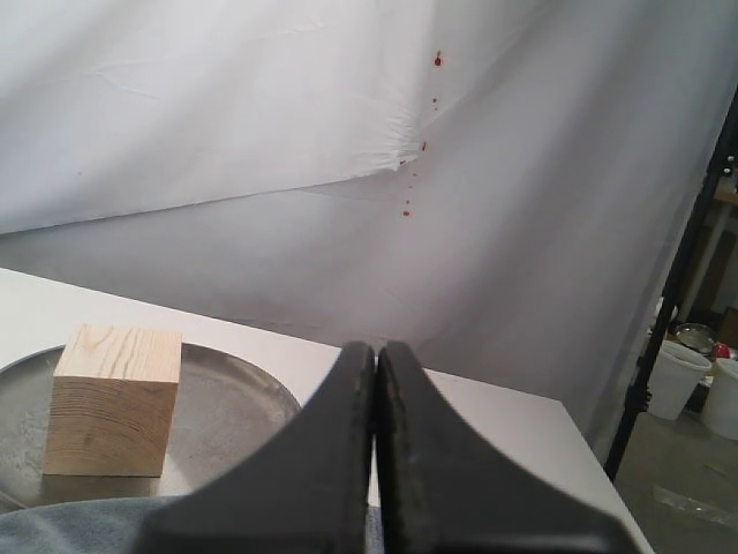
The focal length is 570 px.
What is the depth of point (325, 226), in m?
0.965
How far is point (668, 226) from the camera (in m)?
0.976
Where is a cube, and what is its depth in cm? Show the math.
Position in the image: (113, 398)
Edge pixels: (105, 476), (122, 327)
Span in pixels = √((122 − 105)² + (476 − 327)²) = 150 px
Real span ≈ 11.1 cm
Distance = focal length × real span / span in pixels = 570 × 11.1 / 150 = 42.2 cm
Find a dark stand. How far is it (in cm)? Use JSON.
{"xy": [669, 290], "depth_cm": 96.3}
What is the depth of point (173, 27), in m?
0.866
